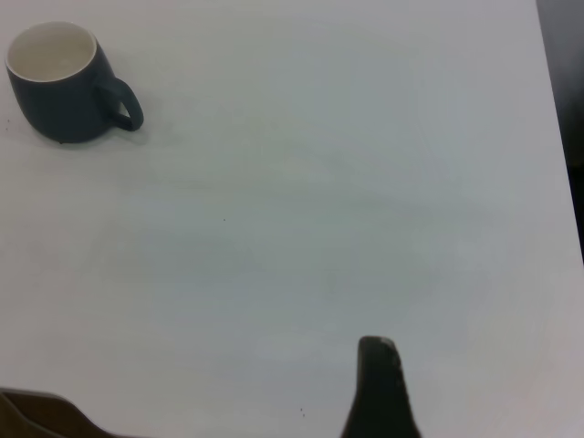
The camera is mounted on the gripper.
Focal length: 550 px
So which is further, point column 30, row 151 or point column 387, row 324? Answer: point column 30, row 151
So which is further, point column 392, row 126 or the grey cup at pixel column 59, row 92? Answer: point column 392, row 126
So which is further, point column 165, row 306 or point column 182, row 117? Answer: point column 182, row 117
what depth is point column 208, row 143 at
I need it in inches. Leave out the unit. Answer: 22.6
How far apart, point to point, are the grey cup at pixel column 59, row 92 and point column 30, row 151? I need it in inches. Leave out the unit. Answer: 3.7
